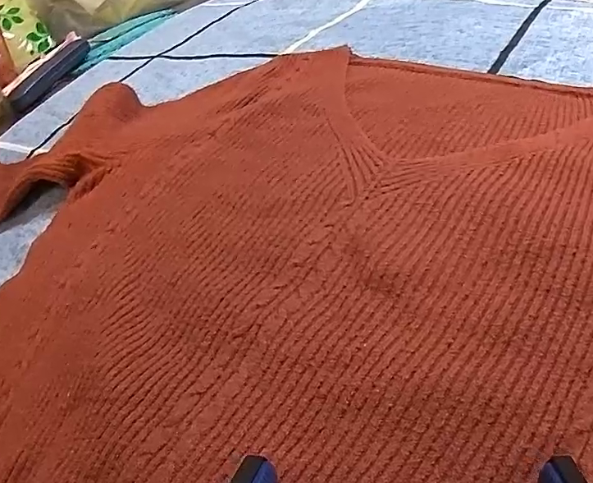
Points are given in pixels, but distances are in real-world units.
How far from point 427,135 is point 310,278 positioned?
0.106m

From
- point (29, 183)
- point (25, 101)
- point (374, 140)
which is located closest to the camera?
point (374, 140)

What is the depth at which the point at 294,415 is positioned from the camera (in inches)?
5.47

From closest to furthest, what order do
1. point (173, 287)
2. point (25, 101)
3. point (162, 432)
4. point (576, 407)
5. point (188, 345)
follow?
point (576, 407), point (162, 432), point (188, 345), point (173, 287), point (25, 101)

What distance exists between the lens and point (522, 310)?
146mm

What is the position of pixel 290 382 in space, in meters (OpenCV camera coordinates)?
(-0.002, 0.042, 0.147)

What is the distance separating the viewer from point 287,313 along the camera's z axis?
0.553ft

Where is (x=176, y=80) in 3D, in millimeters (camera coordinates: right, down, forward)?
(-104, -137, 404)

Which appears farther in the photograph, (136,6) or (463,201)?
(136,6)

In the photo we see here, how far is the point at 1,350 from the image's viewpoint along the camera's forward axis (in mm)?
199

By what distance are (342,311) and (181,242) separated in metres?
0.085

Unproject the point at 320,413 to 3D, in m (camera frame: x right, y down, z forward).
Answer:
(0.006, 0.049, 0.138)

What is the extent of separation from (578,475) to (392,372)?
0.208ft

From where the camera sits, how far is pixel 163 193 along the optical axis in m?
0.252

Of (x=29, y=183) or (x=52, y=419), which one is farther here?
(x=29, y=183)

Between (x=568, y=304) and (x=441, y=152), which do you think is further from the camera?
(x=441, y=152)

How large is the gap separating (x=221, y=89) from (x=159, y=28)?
0.956 ft

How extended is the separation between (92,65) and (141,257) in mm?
516

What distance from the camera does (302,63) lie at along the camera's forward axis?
335 mm

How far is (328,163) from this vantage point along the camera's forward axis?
0.236 metres

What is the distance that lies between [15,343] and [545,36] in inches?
15.09

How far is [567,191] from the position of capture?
7.30 inches

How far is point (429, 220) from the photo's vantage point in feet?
0.622
